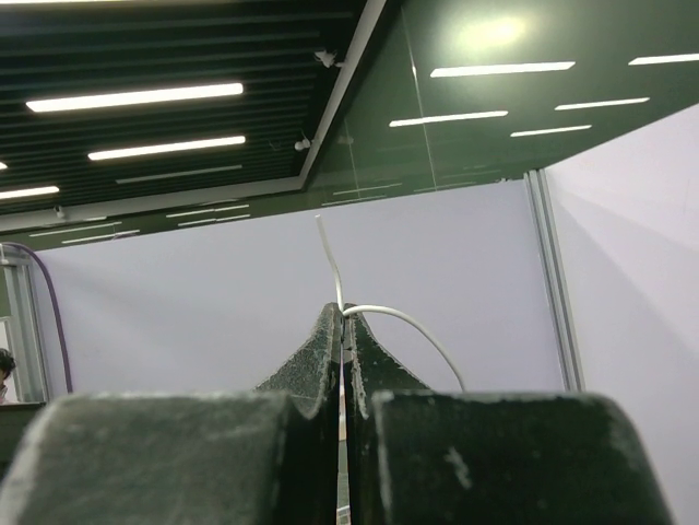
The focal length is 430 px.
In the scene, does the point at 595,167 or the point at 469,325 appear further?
the point at 469,325

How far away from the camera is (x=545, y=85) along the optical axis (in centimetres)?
110.3

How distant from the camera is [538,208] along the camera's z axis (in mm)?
878

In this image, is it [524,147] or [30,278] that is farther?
[524,147]

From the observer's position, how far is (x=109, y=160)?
3256mm

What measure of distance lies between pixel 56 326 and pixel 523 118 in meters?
1.230

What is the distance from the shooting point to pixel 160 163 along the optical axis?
3.527m

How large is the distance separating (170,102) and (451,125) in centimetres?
183.1

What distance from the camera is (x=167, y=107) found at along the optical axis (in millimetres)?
2623

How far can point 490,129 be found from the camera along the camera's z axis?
1.354 meters

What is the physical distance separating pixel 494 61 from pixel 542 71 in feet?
0.668

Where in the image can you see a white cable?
(411, 321)

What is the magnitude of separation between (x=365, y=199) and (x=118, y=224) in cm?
275.6

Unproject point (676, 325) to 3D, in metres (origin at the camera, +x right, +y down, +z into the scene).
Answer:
(0.518, 0.098, 0.664)

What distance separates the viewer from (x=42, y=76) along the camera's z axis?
6.735ft

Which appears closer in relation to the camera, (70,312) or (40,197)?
(70,312)

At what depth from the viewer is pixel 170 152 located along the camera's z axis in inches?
131.20

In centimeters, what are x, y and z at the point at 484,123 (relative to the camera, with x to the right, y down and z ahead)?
(44.3, -45.3, 137.7)
